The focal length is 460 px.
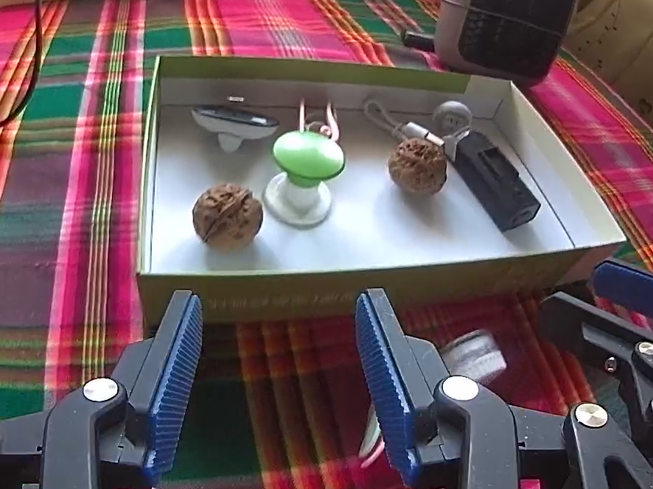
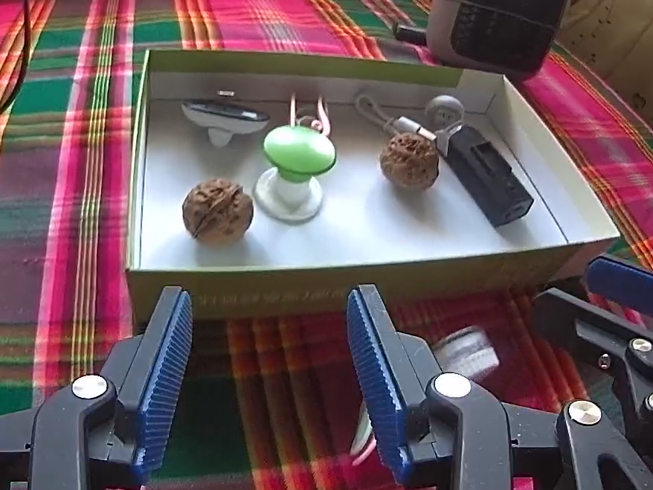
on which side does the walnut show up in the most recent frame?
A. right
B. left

B.

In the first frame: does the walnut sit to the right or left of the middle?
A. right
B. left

B.

